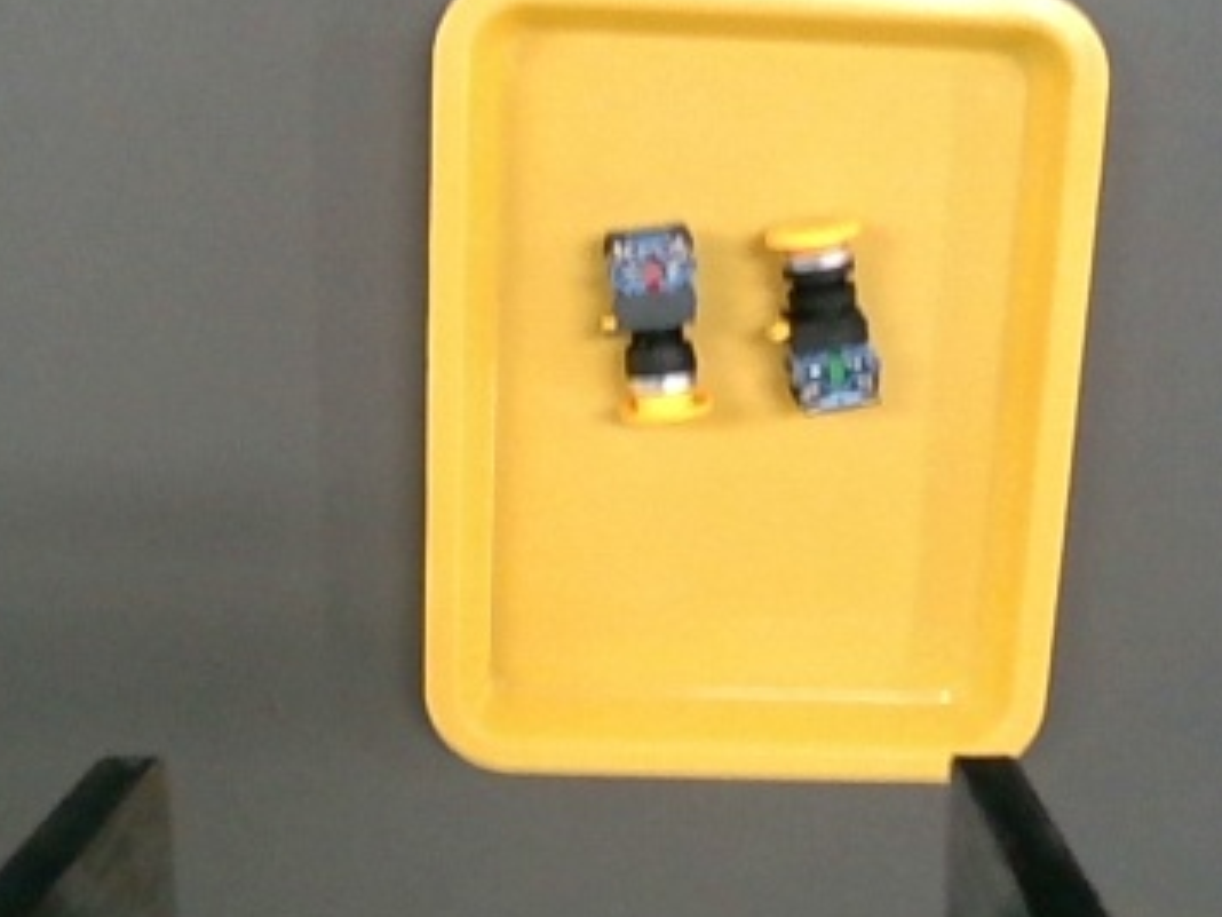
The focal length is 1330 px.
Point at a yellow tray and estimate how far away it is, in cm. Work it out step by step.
Position in the image: (760, 589)
Endpoints: (430, 362), (1075, 393)
Span in the image = √((1075 - 430)² + (393 - 362)²) = 646 px
Real span ≈ 26.7 cm
Distance from the camera = focal length · real span / span in the image = 1330 · 26.7 / 646 = 55.0 cm
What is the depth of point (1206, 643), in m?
0.598
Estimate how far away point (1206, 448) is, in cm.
58.1
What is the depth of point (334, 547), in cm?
58.2
